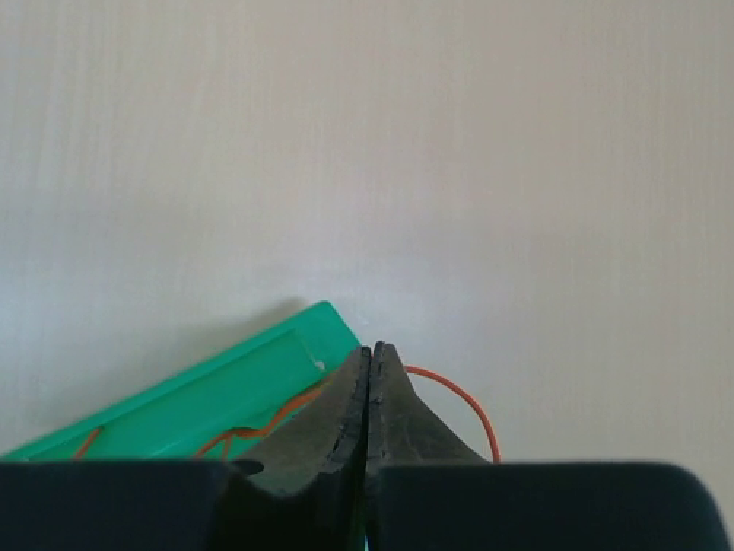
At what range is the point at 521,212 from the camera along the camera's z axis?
25.6 cm

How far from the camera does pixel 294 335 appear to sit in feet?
0.626

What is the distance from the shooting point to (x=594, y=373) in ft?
0.866

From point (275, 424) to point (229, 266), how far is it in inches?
2.68

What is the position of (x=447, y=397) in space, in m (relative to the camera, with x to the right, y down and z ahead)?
(0.034, 0.052, 0.243)

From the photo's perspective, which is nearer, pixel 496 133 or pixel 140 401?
pixel 140 401

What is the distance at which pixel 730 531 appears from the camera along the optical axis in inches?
11.17

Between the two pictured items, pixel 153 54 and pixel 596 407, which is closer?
pixel 153 54

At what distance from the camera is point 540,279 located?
25.8cm

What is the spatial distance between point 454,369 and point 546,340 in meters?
0.047

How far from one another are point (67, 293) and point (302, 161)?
0.321 feet

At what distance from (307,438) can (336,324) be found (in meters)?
0.105

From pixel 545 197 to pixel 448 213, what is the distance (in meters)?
0.049

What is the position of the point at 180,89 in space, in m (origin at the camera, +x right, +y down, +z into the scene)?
(-0.070, -0.069, 0.218)

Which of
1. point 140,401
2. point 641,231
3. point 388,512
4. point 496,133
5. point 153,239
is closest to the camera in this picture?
point 388,512

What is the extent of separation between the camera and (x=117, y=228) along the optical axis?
0.211 m

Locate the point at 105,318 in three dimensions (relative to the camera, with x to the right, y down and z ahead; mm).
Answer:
(-93, 15, 209)

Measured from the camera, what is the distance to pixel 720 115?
0.290 m

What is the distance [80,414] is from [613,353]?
226 mm

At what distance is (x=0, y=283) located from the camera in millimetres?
200

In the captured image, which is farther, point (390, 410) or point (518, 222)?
point (518, 222)

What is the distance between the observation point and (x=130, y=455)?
16.9cm

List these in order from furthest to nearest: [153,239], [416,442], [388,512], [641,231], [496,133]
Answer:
[641,231], [496,133], [153,239], [416,442], [388,512]
